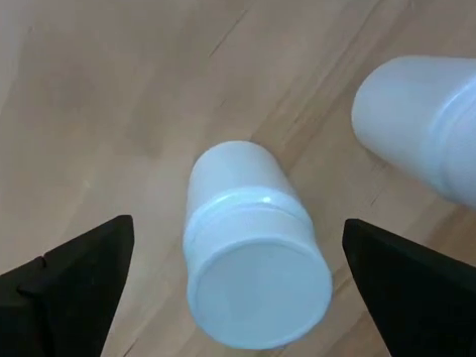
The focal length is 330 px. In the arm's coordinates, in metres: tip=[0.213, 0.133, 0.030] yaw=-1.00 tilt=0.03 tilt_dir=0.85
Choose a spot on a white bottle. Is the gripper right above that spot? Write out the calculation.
White bottle: at (259, 285)
Where the gripper would land: (244, 235)
Offset right in the picture ≈ 0.000 m
Offset up in the picture ≈ 0.006 m (measured parallel to the ground, though from here the point appears below the landing spot)
Picture right, in the arm's axes = (cos(yaw), sin(yaw)) = (cos(-1.00), sin(-1.00)) = (0.540, -0.841)
Picture up, in the arm's axes = (-sin(yaw), cos(yaw)) = (0.841, 0.540)
Move = offset right × picture right + offset up × picture up = 0.000 × (0.540, -0.841) + 0.006 × (0.841, 0.540) = (0.005, 0.003) m
Goal = tip + move = (0.213, 0.133) + (0.005, 0.003) = (0.218, 0.136) m
Distance to move = √(0.005² + 0.003²) = 0.006 m
Lined up (within 0.02 m)? 0.006 < 0.02, so yes
